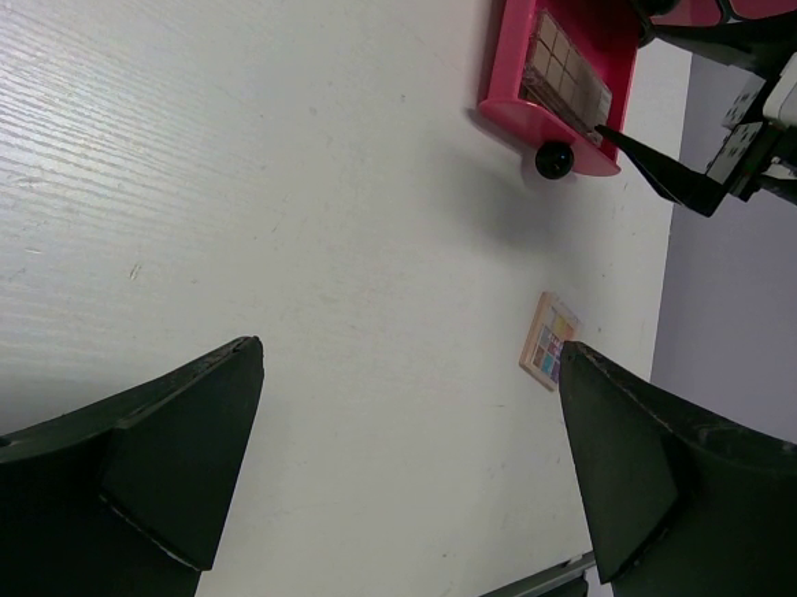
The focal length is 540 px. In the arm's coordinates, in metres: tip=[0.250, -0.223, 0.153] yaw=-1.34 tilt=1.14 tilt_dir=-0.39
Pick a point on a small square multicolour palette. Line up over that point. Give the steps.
Small square multicolour palette: at (555, 325)
Going straight down, the gripper lands at: (172, 316)
Offset right in the picture ≈ 0.341 m
Offset up in the picture ≈ -0.033 m
Picture right, in the arm's axes = (cos(yaw), sin(yaw)) = (cos(-1.34), sin(-1.34)) = (0.229, -0.973)
Picture up, in the arm's axes = (-sin(yaw), cos(yaw)) = (0.973, 0.229)
Move = offset right * picture right + offset up * picture up = 0.341 * (0.229, -0.973) + (-0.033) * (0.973, 0.229) = (0.046, -0.339) m
Target = tip + move = (0.250, -0.223) + (0.046, -0.339) = (0.296, -0.562) m
Length of the move = sqrt(0.046^2 + (-0.339)^2) = 0.342 m
Lined up to begin with (within 0.02 m)? 0.342 >= 0.02, so no
